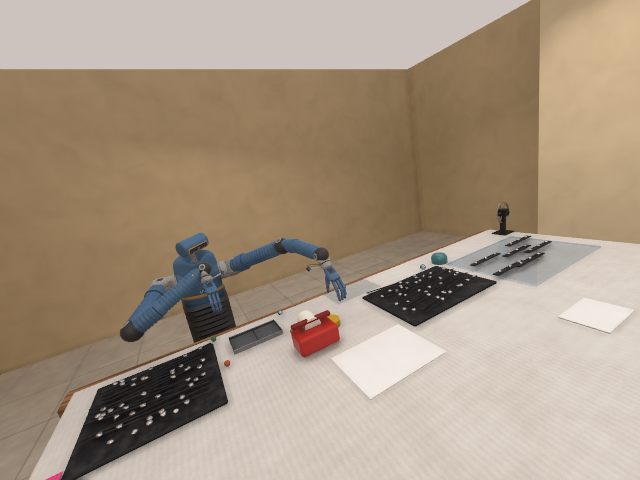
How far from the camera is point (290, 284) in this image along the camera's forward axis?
4.326 meters

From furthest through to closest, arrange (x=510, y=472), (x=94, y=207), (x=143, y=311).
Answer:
(x=94, y=207) → (x=143, y=311) → (x=510, y=472)

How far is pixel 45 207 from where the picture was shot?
3.177m

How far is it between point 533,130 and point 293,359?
173.74 inches

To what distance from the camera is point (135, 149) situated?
349.3cm

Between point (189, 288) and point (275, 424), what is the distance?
0.920 meters

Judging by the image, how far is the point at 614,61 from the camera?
7.805 feet

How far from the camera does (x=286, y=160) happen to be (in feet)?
14.483

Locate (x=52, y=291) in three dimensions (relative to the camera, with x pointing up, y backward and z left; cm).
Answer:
(-61.6, -330.3, 319.8)

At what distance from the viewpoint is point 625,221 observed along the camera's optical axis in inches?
101.35

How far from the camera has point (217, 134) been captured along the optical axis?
390.4 centimetres

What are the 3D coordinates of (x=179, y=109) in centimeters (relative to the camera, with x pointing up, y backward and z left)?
(172.6, -365.4, 185.8)

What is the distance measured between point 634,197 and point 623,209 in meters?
0.128

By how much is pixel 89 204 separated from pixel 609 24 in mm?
5537

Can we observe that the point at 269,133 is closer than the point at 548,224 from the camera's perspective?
No

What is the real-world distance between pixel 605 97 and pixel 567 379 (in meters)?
2.878

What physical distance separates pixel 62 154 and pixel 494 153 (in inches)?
228.20

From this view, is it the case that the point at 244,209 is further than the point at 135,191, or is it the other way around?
the point at 244,209

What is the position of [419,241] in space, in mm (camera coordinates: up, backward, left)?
(-29, -5315, -1914)

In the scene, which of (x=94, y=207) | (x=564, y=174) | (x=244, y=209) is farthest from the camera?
(x=244, y=209)

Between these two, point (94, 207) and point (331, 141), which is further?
point (331, 141)

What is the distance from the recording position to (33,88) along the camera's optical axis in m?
3.007

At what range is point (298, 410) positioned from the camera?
1043mm
